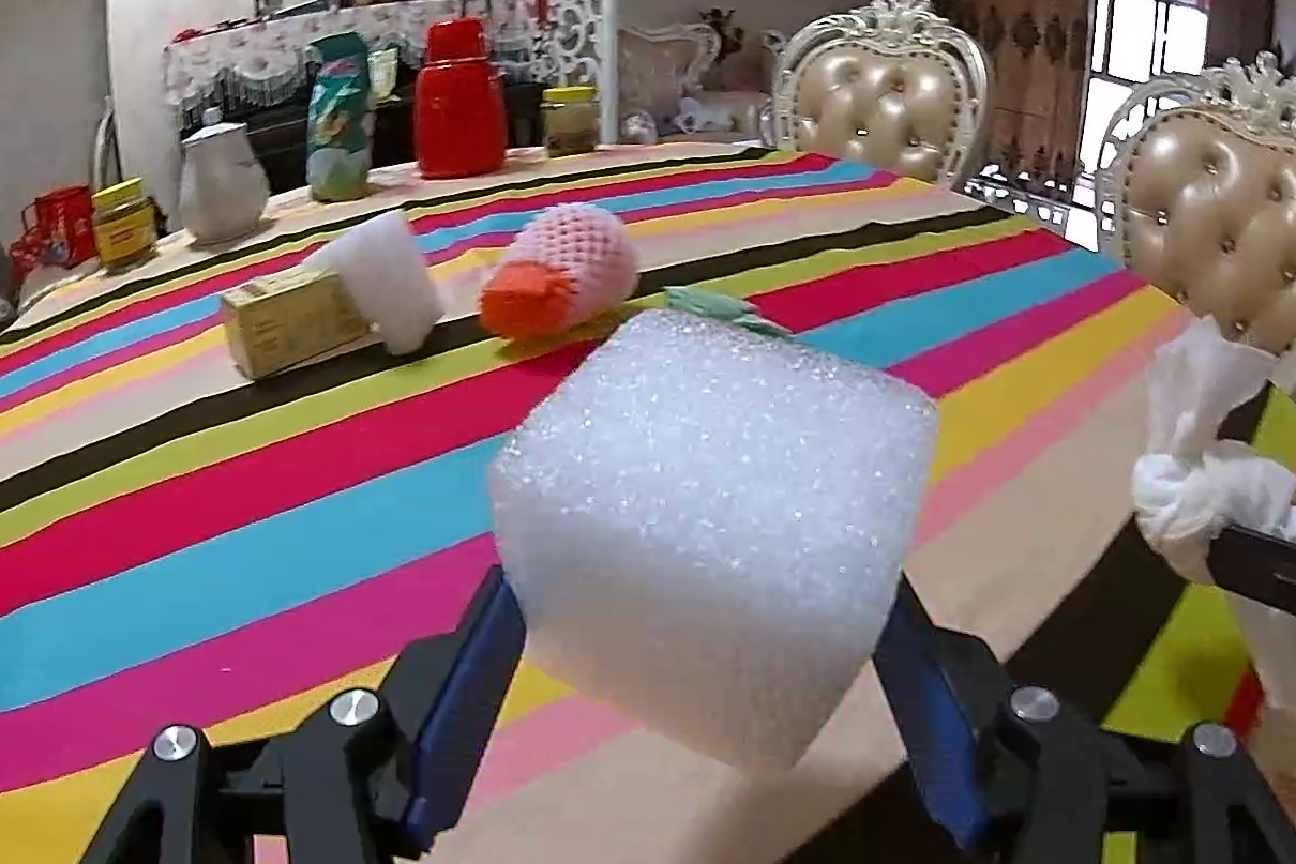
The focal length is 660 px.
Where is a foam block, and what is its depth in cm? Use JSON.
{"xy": [713, 525], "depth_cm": 9.1}
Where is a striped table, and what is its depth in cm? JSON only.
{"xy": [162, 479], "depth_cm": 26.6}
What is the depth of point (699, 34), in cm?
333.6
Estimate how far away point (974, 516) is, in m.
0.27
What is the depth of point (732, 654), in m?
0.09
